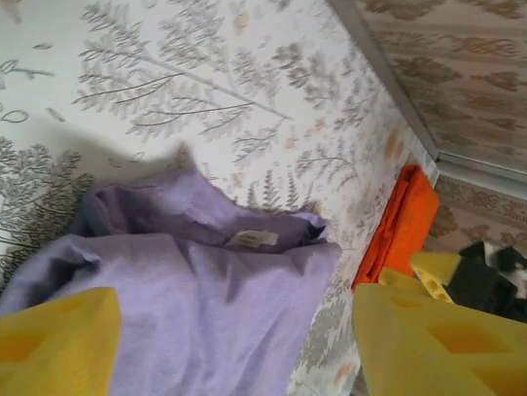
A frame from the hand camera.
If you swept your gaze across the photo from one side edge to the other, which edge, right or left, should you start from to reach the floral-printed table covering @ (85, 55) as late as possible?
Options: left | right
right
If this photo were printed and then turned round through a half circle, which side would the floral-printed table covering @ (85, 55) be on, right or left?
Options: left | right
right
